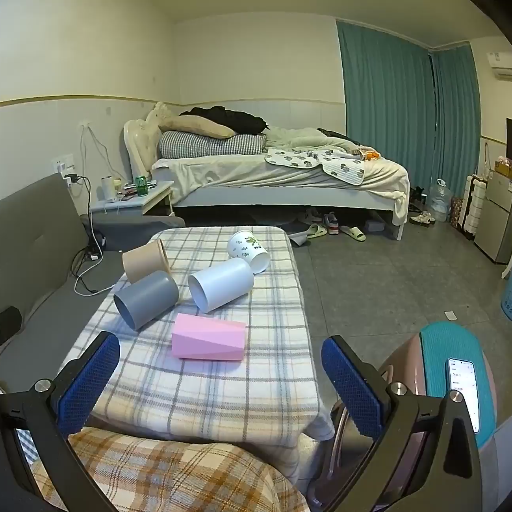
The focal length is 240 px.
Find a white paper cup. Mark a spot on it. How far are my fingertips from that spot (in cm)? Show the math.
Where the fingertips would meet: pixel (223, 331), depth ≈ 12.9 cm
White paper cup: pixel (242, 246), depth ≈ 50.4 cm
Ahead = object depth − fingertip depth = 50.4 − 12.9 = 37.5 cm
Right of the fingertips ≈ 4.3 cm
Down from the fingertips ≈ -7.5 cm
Distance = √(ahead² + right² + down²) = √(37.5² + 4.3² + (-7.5)²) = 38.5 cm
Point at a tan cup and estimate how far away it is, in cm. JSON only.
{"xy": [143, 260], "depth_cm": 47.0}
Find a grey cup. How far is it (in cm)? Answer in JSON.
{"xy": [148, 297], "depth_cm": 38.1}
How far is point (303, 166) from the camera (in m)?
1.476
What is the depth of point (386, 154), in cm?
248.7
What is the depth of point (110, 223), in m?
1.066
